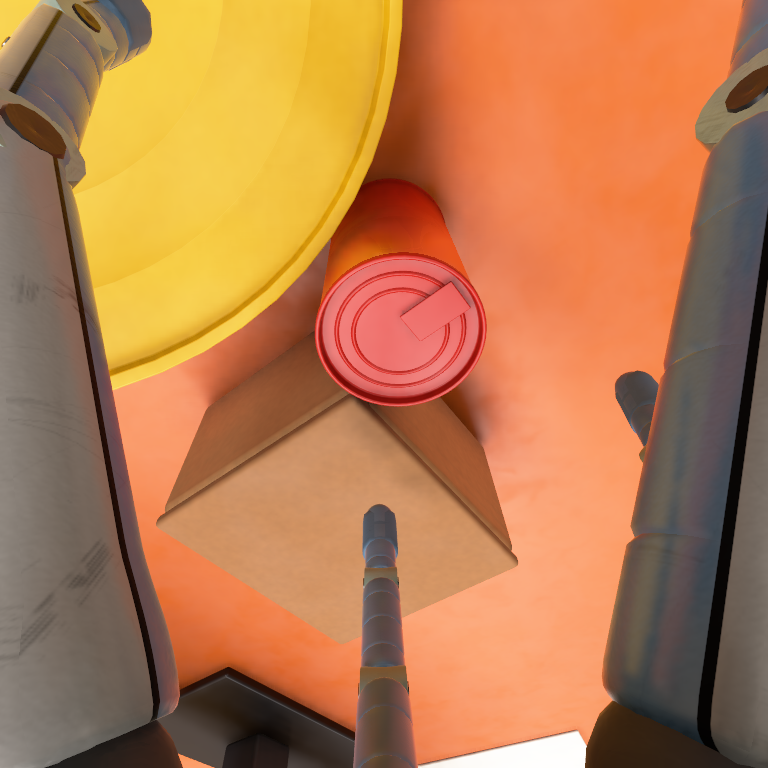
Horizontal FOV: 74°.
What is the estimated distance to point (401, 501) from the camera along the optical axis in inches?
10.56

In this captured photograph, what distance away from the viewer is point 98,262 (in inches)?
7.18

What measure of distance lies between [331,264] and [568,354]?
201 mm

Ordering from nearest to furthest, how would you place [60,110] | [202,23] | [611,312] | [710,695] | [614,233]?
1. [710,695]
2. [60,110]
3. [202,23]
4. [614,233]
5. [611,312]

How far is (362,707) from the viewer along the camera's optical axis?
0.13m

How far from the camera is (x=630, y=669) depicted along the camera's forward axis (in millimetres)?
39

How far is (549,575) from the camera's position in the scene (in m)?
0.49

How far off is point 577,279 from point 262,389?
20.7cm

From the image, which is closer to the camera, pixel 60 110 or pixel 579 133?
pixel 60 110

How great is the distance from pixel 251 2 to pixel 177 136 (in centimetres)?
5.6

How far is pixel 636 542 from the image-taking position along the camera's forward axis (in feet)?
0.14

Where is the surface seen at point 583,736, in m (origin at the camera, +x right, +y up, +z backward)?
(0.277, -0.490, -0.703)

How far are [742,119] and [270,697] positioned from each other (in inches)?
26.88

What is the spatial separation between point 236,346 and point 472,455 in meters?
0.17

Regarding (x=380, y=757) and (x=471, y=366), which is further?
(x=471, y=366)

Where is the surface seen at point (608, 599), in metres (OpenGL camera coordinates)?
(0.229, -0.220, -0.516)

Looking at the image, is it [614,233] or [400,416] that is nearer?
[400,416]

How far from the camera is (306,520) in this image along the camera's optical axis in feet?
0.90

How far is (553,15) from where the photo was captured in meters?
0.24

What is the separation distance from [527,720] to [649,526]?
778 mm

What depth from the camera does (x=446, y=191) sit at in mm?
284

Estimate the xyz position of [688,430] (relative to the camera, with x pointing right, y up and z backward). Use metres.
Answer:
(0.027, -0.004, -0.044)

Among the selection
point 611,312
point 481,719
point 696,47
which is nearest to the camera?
point 696,47
